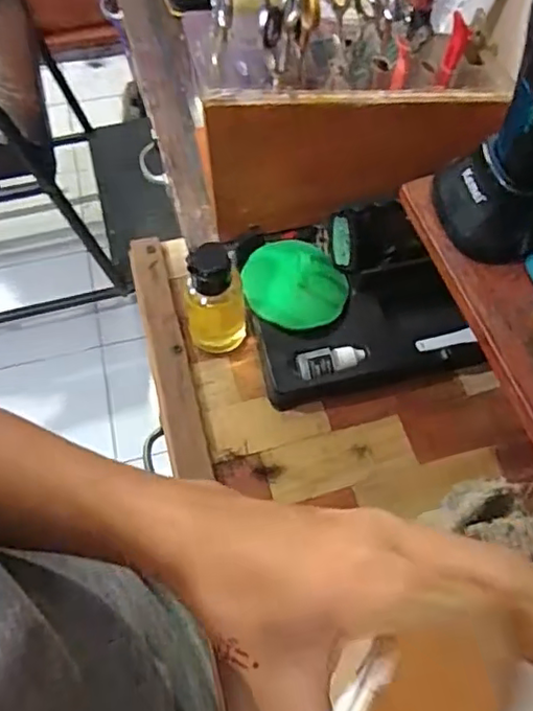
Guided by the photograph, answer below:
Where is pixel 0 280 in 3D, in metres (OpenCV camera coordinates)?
(-0.698, -0.209, 1.705)

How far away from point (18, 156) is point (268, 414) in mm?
826

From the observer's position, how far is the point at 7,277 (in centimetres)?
170.6

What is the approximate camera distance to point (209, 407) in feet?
1.476

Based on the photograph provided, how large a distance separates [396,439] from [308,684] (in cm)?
22.7

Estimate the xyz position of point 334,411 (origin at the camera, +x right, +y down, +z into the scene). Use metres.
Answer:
(0.049, 0.036, 0.447)

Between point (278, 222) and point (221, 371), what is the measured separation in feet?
0.416

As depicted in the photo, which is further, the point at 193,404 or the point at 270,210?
the point at 270,210

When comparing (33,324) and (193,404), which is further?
(33,324)

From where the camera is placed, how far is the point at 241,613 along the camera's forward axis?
0.238 metres

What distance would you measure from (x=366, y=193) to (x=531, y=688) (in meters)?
0.365

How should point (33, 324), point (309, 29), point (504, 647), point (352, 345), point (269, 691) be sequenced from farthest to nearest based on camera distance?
point (33, 324), point (352, 345), point (309, 29), point (269, 691), point (504, 647)

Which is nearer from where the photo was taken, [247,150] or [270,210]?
[247,150]

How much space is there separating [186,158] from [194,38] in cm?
11.6

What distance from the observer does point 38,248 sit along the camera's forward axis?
67.35 inches

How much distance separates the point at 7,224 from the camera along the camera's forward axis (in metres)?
1.736

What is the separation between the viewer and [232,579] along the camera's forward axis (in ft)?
0.790

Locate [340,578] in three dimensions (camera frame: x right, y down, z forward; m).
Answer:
(0.025, 0.073, 0.217)

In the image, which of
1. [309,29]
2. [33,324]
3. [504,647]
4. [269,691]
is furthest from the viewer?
[33,324]

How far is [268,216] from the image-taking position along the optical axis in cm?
48.3

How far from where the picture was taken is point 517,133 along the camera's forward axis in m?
0.316

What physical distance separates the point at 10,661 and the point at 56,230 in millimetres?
1587

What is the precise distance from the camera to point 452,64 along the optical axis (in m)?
0.431
